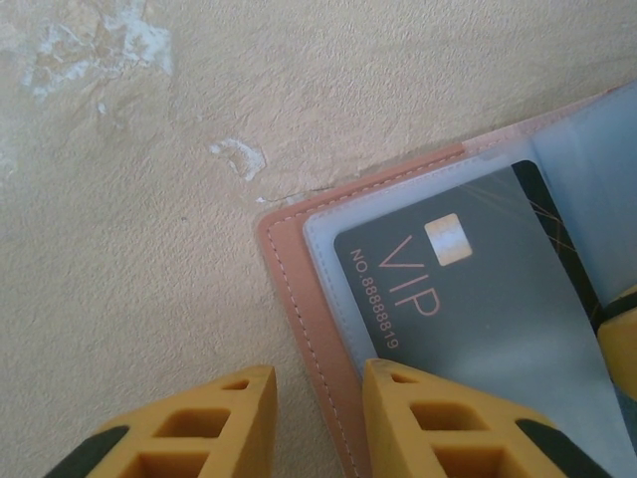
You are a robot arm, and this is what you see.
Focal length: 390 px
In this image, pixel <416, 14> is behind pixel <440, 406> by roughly 40 millimetres.
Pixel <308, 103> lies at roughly 107 millimetres from the camera.
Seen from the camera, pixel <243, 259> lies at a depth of 102 millimetres.
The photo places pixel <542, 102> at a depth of 109 millimetres.
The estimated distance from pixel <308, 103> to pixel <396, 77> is 26 millimetres.
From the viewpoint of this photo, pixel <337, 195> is 104 millimetres away.
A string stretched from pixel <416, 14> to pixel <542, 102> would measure 44 millimetres.
